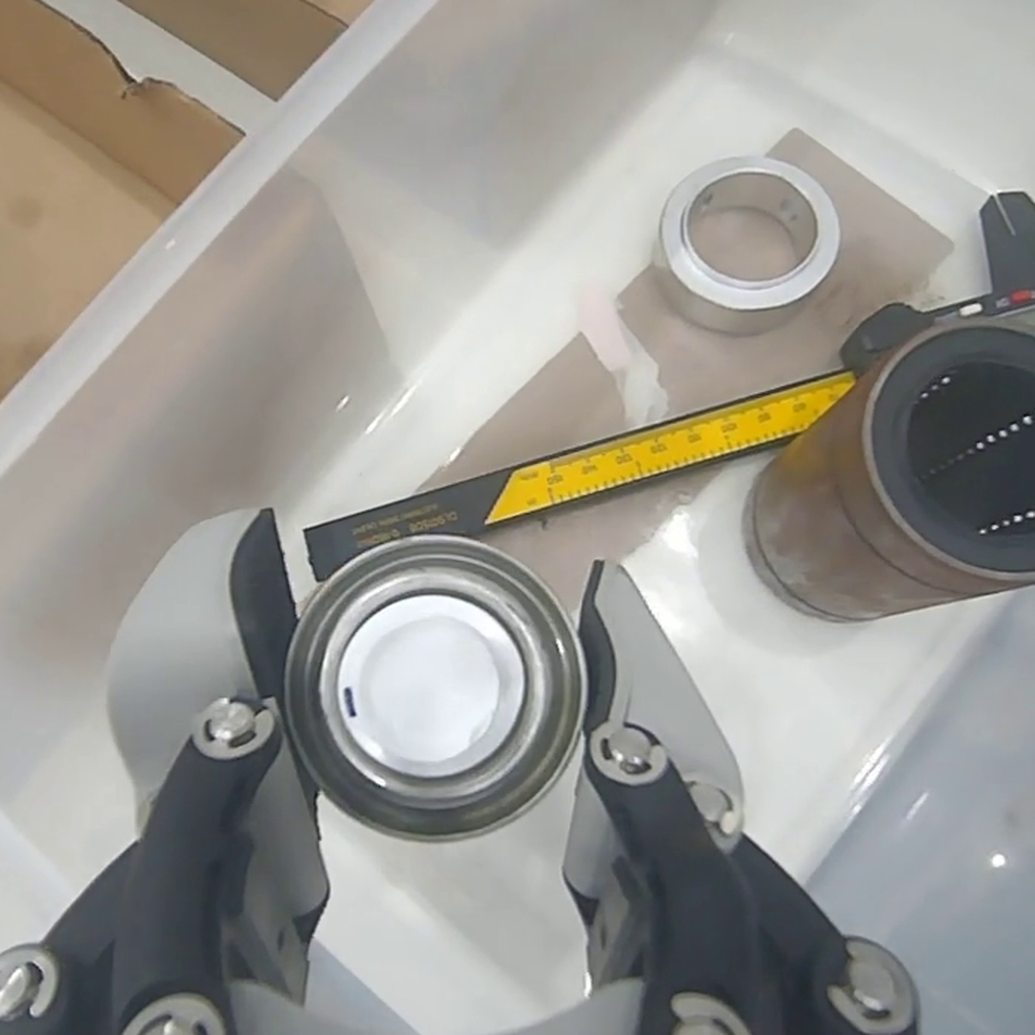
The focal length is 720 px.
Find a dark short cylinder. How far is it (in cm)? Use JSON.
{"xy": [977, 463], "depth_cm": 15.2}
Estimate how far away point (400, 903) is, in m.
0.19
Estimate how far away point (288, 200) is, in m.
0.14
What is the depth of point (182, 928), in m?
0.07
